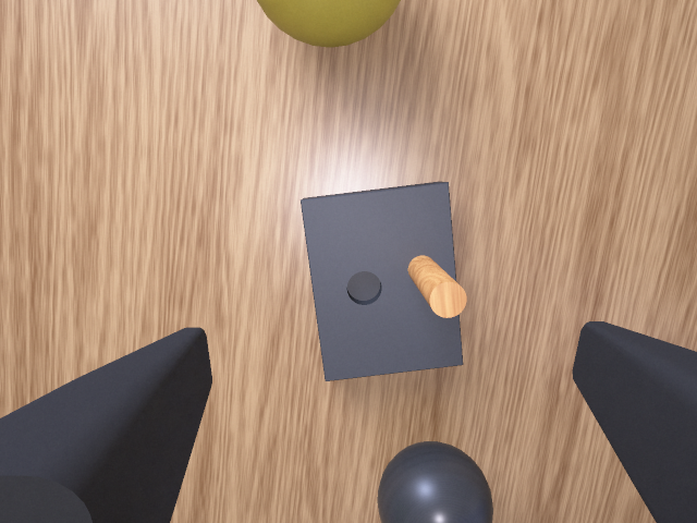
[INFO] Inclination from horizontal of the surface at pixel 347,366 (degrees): 0
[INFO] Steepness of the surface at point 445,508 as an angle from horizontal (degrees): 33
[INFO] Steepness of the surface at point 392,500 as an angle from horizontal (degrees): 63
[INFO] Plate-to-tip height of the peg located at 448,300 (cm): 6
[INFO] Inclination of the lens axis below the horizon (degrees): 80
